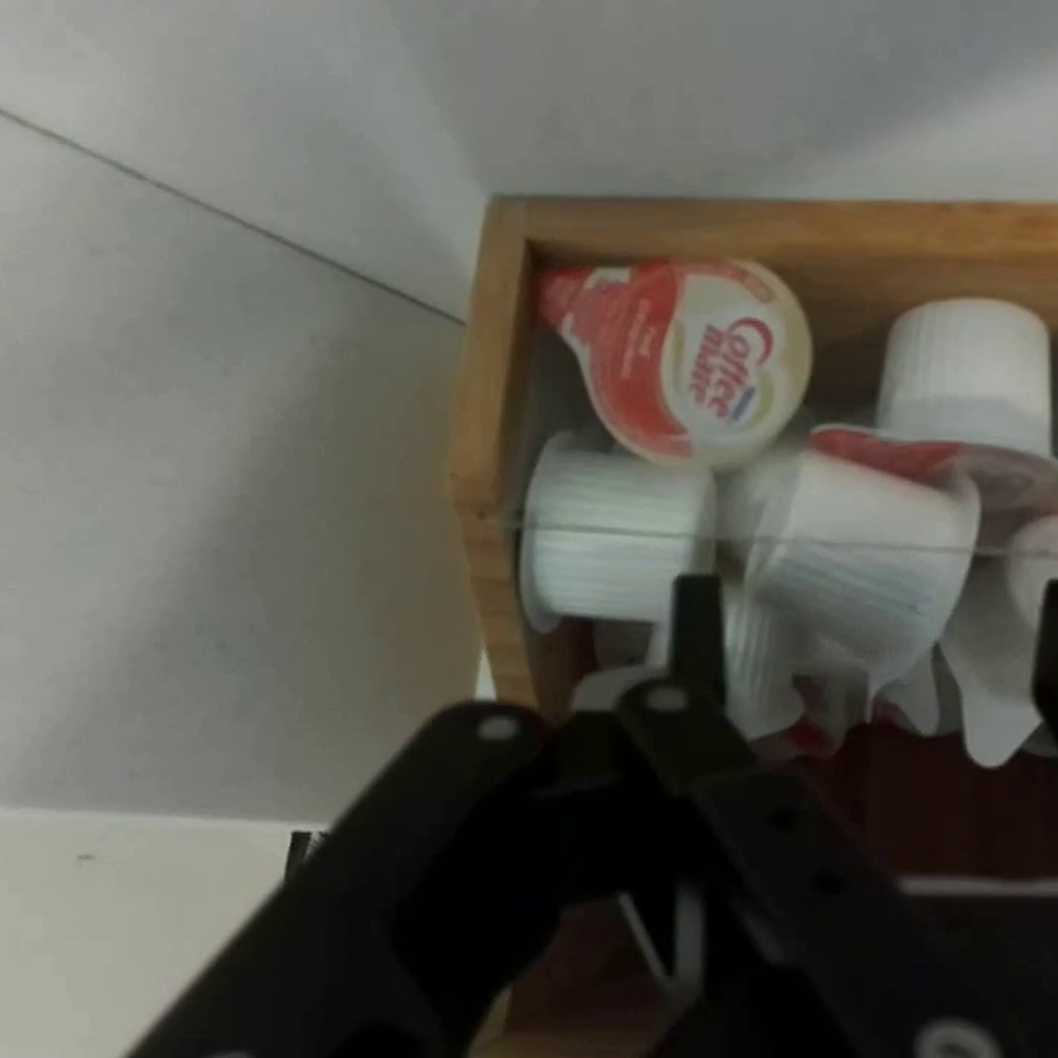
The real width of the small white cup located at [622, 512] is roughly 2.8 cm.
